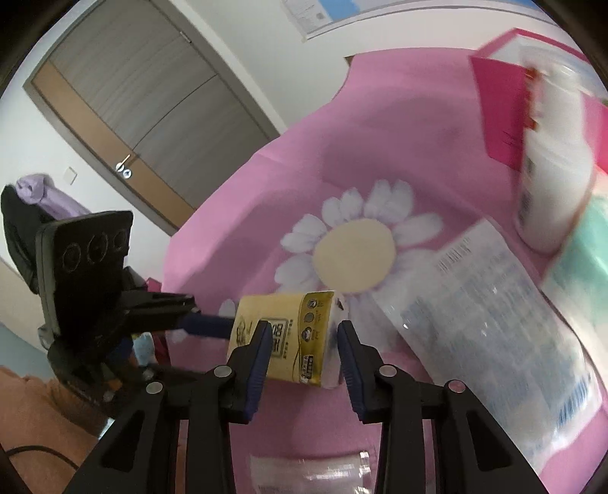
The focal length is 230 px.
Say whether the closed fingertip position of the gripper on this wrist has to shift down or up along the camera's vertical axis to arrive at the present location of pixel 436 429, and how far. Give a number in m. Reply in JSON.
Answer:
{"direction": "down", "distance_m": 0.019}

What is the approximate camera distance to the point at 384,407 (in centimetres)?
6.3

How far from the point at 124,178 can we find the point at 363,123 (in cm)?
135.2

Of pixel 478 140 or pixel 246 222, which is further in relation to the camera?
pixel 246 222

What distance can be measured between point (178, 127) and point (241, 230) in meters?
1.18

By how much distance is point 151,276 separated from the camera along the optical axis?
140.4 centimetres

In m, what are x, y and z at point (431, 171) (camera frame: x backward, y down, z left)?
(-0.156, -0.077, -0.100)

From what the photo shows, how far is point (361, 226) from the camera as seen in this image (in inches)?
6.52

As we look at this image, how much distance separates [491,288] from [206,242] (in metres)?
0.29

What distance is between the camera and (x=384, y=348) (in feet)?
0.38

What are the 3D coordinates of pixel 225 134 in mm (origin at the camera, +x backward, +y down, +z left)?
(-1089, -735, 440)

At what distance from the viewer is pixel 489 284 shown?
0.09 meters

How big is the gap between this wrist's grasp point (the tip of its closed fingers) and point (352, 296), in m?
0.04

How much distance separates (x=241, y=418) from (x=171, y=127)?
1374 mm

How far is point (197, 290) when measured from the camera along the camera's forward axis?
0.23 meters

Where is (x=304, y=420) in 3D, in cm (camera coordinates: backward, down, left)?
(-11.3, 8.8, 0.0)

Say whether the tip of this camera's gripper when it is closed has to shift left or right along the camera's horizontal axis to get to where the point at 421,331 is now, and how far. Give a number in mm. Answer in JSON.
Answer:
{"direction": "right", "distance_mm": 53}

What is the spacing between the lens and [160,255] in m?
1.34

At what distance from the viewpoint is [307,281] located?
0.16 meters

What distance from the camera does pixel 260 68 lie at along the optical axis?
2.526 ft

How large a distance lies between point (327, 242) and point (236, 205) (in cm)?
16.0

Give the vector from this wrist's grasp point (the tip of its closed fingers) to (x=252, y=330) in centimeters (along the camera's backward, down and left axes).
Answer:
(-0.3, 0.1, 3.2)

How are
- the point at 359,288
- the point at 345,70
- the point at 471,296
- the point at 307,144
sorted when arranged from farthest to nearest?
the point at 345,70, the point at 307,144, the point at 359,288, the point at 471,296

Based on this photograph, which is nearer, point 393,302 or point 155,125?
point 393,302

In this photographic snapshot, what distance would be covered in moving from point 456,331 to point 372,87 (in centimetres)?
42.4

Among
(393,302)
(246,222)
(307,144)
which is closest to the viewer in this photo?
(393,302)

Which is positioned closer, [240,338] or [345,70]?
[240,338]
